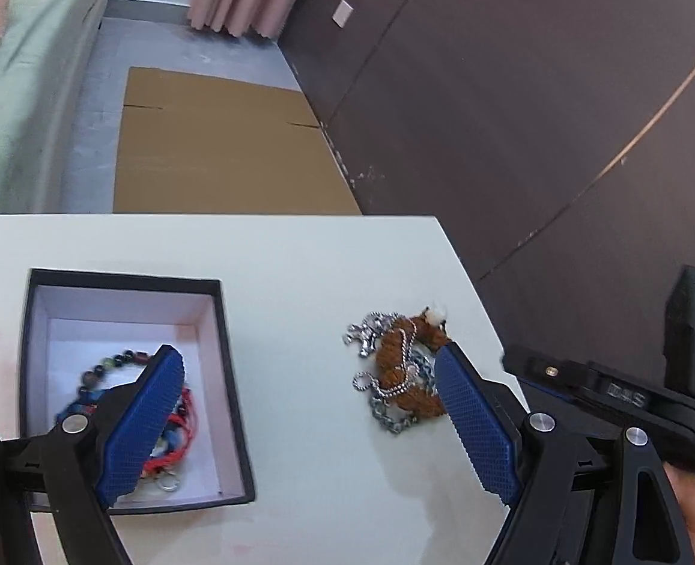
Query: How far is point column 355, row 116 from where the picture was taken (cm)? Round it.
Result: 107 cm
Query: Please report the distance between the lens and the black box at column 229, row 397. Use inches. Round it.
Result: 6 in
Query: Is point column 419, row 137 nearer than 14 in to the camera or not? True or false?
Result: false
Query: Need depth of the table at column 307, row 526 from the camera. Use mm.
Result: 194 mm
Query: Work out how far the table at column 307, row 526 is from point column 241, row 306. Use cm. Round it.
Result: 16 cm
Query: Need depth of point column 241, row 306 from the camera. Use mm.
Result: 249 mm
